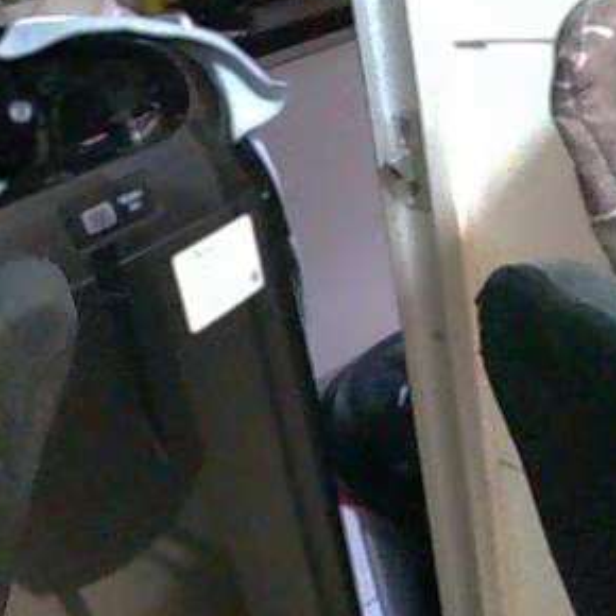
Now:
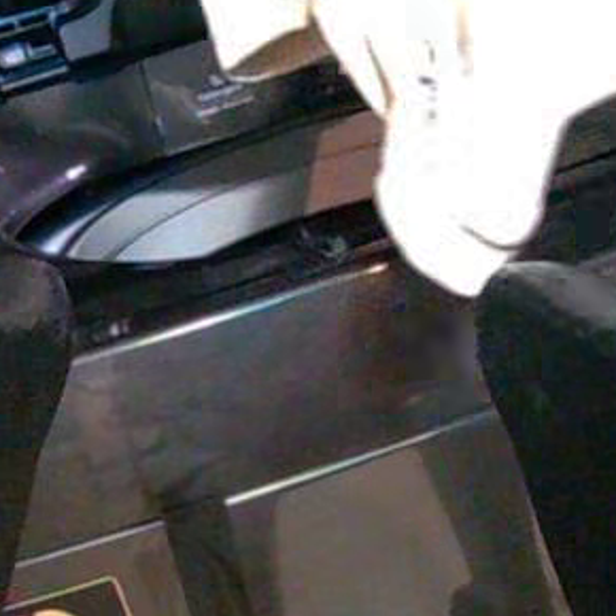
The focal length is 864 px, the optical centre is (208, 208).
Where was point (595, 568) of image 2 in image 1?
on the gripper
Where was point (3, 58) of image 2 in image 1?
out of view
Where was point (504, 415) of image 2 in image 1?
on the gripper
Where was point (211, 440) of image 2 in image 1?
out of view
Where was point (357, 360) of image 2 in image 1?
out of view
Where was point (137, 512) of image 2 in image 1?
out of view
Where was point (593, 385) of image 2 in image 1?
on the gripper
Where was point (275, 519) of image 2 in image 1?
out of view
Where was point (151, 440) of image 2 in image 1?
out of view
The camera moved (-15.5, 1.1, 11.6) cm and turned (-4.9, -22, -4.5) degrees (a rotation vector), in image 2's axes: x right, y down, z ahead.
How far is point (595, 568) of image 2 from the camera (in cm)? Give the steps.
In image 1: it moves with the camera, so can't triangulate
Estimated depth ≈ 7.8 cm
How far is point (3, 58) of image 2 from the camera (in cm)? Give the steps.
In image 1: out of view, so can't triangulate
Estimated depth ≈ 50.9 cm
